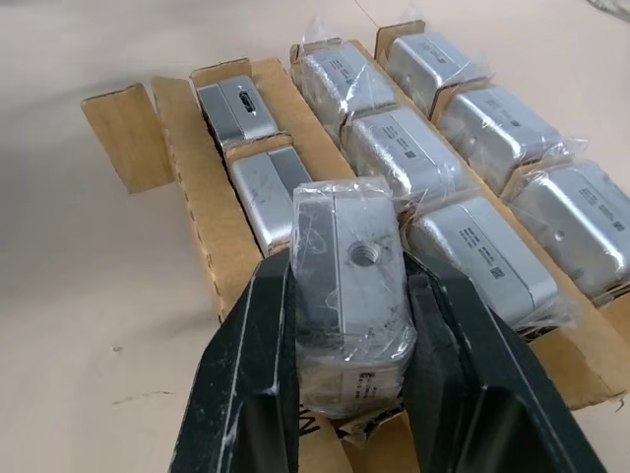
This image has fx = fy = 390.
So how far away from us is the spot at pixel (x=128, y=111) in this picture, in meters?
0.157 meters
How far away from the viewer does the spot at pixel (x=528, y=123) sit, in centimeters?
13.9 centimeters
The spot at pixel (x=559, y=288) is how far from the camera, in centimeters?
10.8 centimeters
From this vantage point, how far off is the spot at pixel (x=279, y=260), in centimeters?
8.9 centimeters
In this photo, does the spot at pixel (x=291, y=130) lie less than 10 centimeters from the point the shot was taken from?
No
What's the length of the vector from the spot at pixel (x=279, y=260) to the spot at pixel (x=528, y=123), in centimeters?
10.8 centimeters
